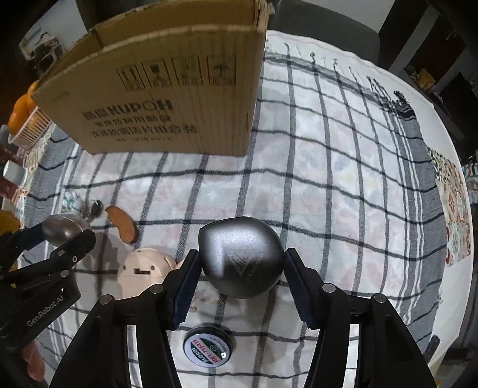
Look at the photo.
Q: the dark grey rounded case at (242, 257), width
[1] 5 centimetres
[2] 10 centimetres
A: [1]
Q: Tell me the distance between the cream robot-shaped toy at (143, 269) and the round tin at (207, 346).
[1] 9 centimetres
[2] 5 centimetres
[3] 1 centimetre
[4] 3 centimetres
A: [1]
Q: between the dark grey rounded case at (242, 257) and the round tin at (207, 346) which is further from camera
[1] the dark grey rounded case
[2] the round tin
A: [2]
